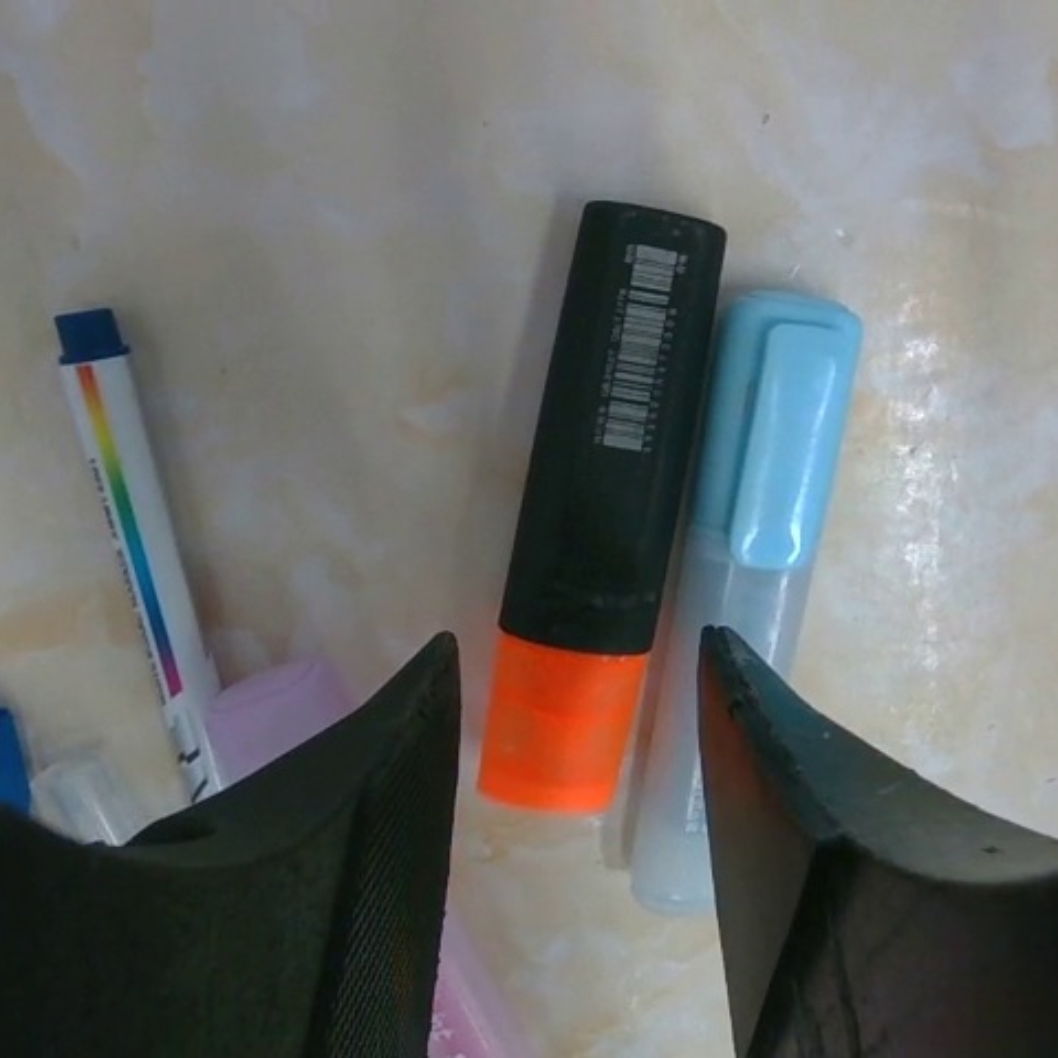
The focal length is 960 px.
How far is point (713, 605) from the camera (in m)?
0.167
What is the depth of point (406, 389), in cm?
16.3
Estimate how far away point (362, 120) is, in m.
0.151
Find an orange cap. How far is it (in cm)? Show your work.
Location: (560, 715)
Opposite edges: (488, 716), (628, 737)
Size in pixels = √((628 - 488)² + (737 - 716)²) = 142 px
Actual size ≈ 2.5 cm
Distance = focal length × actual size / size in pixels = 960 × 2.5 / 142 = 16.9 cm
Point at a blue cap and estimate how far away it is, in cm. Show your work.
Location: (787, 351)
Opposite edges: (748, 564), (798, 296)
Size in pixels = √((798 - 748)² + (564 - 296)²) = 273 px
Actual size ≈ 4.5 cm
Distance = focal length × actual size / size in pixels = 960 × 4.5 / 273 = 15.8 cm
